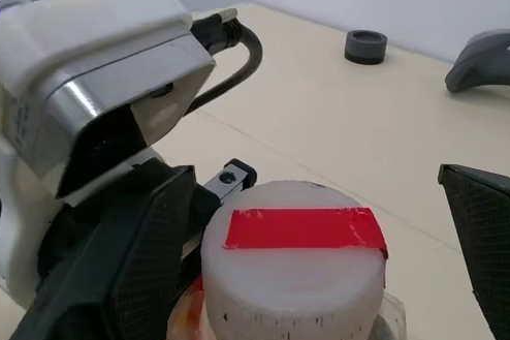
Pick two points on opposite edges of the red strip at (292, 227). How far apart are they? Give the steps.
True span ≈ 3.7 cm
Edge pixels: (231, 224), (382, 233)
Apparent span = √((382 - 231)² + (233 - 224)²) = 151 px
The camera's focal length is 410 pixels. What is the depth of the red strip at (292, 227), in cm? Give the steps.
Distance from the camera = focal length × true span / apparent span = 410 × 3.7 / 151 = 10.0 cm
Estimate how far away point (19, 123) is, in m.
0.088
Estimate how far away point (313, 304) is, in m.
0.082
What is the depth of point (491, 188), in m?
0.080
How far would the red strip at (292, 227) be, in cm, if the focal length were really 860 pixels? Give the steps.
Distance from the camera = focal length × true span / apparent span = 860 × 3.7 / 151 = 21.1 cm
